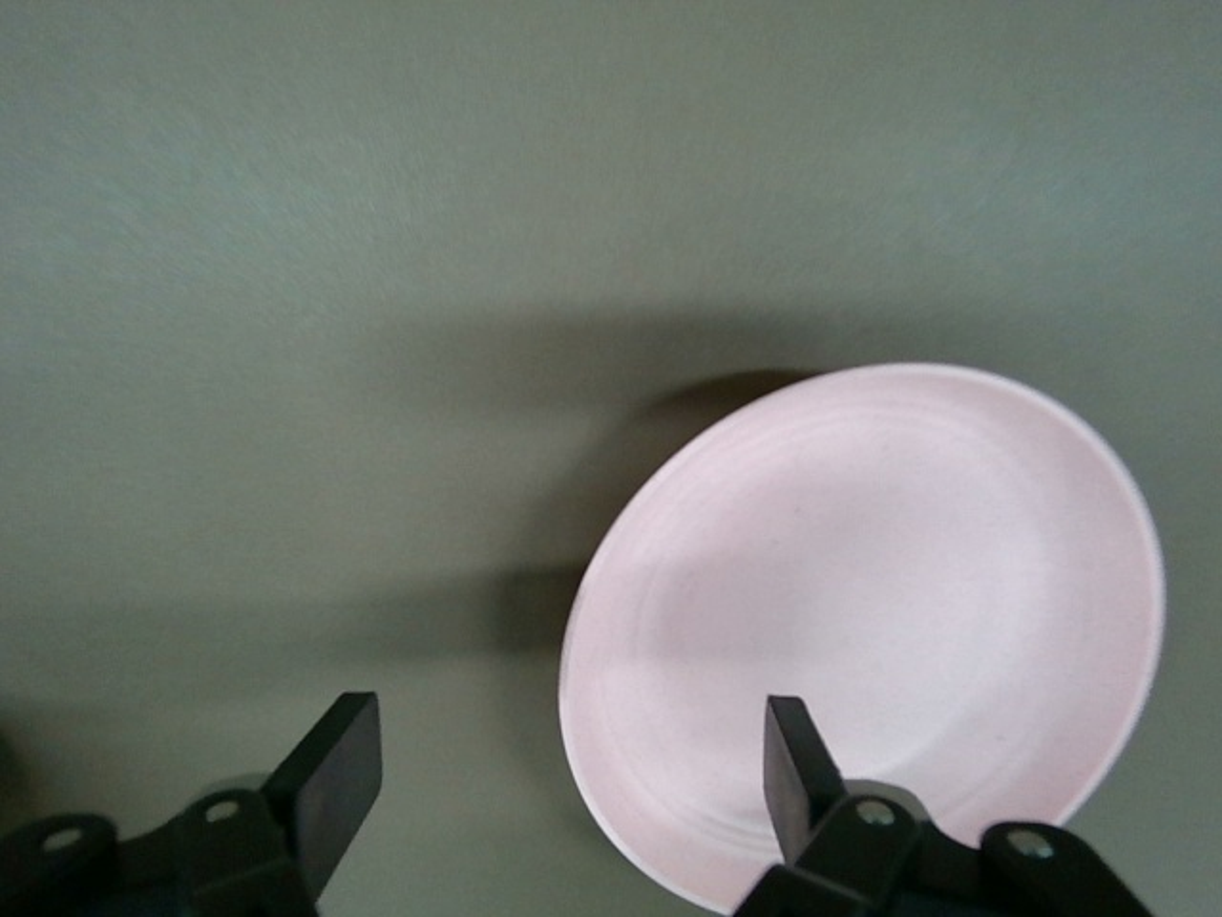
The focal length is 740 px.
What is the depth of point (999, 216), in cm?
23.5
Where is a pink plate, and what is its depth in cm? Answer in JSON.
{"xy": [905, 545], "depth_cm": 25.3}
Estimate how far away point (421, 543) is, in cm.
22.8
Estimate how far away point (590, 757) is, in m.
0.232
